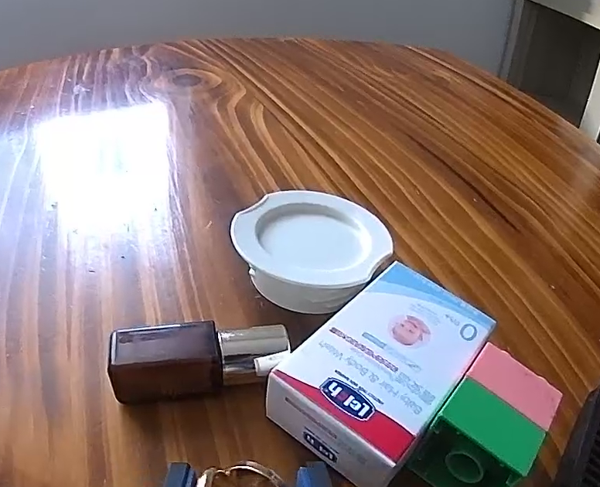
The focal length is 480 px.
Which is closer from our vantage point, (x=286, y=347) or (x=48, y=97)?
(x=286, y=347)

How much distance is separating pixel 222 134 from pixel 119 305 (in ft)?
0.577

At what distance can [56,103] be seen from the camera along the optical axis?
374 mm

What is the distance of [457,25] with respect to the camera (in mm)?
1252

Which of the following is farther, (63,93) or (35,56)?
(35,56)

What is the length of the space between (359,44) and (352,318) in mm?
578

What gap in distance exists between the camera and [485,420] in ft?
0.391

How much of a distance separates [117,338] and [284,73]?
15.00 inches

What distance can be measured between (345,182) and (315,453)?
0.181 m

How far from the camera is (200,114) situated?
35.4 cm

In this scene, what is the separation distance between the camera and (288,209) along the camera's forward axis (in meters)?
0.211

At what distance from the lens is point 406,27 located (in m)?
1.218

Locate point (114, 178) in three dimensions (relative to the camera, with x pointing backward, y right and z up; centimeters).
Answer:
(-26.6, -10.7, 4.2)

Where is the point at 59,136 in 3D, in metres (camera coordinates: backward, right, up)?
(-0.315, -0.172, 0.087)

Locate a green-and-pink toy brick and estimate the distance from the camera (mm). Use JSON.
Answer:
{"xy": [490, 430], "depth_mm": 117}

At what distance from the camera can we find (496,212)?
282 millimetres

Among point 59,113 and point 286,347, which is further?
point 59,113

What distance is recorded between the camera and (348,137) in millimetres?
338
